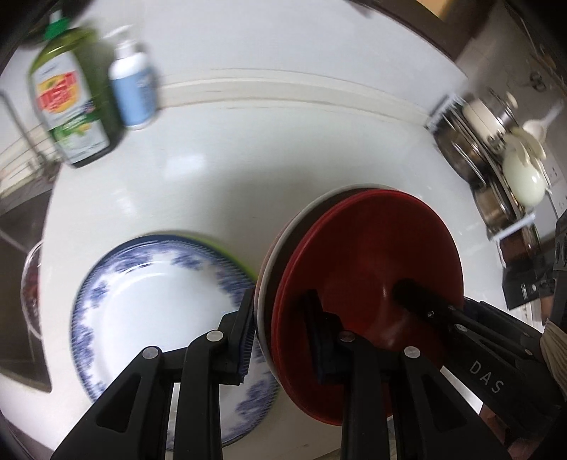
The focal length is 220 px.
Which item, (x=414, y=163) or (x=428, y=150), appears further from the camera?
(x=428, y=150)

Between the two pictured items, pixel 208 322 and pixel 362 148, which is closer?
pixel 208 322

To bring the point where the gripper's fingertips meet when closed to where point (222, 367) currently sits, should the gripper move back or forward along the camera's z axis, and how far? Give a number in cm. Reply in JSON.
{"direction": "back", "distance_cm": 6.6}

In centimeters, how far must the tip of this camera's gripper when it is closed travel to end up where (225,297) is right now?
8.7

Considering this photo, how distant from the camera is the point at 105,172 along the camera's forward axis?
233mm

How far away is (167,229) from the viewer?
22.7 centimetres

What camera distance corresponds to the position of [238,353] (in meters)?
0.071

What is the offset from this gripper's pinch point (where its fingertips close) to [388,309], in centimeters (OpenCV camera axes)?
(7.9, 1.6, 0.9)

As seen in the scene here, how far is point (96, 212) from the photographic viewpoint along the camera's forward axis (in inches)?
8.28

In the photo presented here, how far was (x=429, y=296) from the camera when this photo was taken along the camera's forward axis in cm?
10.6

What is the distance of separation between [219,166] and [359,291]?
23.4 cm

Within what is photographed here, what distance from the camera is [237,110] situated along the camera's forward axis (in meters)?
0.329

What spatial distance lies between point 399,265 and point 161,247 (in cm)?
21.0

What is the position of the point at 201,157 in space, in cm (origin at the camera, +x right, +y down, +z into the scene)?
(-11.1, -11.5, 27.4)

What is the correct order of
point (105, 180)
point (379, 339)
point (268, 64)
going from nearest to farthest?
point (379, 339), point (105, 180), point (268, 64)

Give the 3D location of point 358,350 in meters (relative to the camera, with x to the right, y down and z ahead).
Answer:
(0.027, 0.039, 0.067)

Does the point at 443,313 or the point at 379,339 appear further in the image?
the point at 379,339

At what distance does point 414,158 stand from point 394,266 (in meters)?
0.401

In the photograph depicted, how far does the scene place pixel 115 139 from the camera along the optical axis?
0.790 feet

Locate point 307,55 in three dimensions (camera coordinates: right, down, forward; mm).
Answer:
(49, -338, 287)

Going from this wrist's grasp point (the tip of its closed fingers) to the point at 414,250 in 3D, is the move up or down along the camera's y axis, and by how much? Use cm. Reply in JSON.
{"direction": "up", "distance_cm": 2.8}

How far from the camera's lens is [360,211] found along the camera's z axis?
11.7 cm

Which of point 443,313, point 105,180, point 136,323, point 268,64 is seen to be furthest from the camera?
point 268,64

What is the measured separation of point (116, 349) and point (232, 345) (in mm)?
196

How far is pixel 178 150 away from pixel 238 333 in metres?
0.286

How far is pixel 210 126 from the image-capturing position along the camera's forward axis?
0.990 ft

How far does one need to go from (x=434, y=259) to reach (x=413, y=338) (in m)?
0.056
